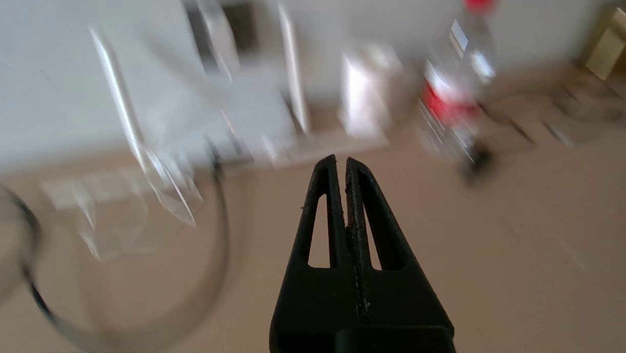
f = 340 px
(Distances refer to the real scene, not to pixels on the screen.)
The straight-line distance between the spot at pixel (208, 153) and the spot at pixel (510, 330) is 0.424 m.
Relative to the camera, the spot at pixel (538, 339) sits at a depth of 0.324 m.
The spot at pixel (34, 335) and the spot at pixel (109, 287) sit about 0.076 m from each other.
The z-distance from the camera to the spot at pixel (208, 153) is 0.484 m.
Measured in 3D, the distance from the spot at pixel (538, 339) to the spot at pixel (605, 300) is 0.098 m.
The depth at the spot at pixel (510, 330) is 0.329 m.
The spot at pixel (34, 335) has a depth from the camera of 0.334 m.
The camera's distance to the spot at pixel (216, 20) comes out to 0.412 m.
